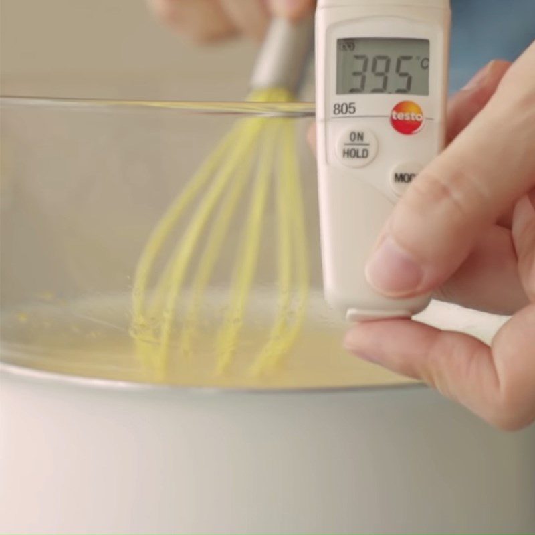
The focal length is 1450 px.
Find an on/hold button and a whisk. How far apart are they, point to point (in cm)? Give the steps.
On/hold button: pixel (357, 147), depth: about 39.9 cm
Whisk: pixel (216, 219), depth: about 46.4 cm
Offset across the image: about 4.5 cm
Depth offset = 46.4 - 39.9 = 6.5 cm
Straight-line distance = sqrt(offset across the image^2 + depth offset^2) = sqrt(4.5^2 + 6.5^2) = 7.9 cm
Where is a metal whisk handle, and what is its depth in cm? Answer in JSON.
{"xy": [283, 54], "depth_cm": 46.5}
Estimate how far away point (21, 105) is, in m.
0.44
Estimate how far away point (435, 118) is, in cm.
40.0
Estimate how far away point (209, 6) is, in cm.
55.8
